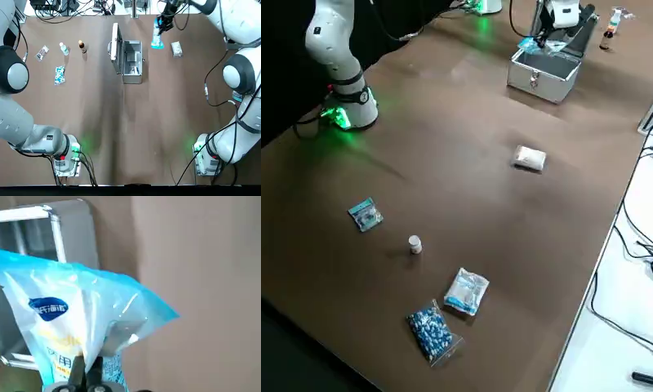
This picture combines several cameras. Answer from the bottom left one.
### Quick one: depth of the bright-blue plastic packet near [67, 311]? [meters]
0.140 m.

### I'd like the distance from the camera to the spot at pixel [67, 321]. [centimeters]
14.4 cm.

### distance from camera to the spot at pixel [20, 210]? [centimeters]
29.6 cm.

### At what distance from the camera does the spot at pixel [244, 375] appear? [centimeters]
45.8 cm.

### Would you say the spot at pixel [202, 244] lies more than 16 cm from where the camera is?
Yes.

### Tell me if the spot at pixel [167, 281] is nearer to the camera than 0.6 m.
Yes.

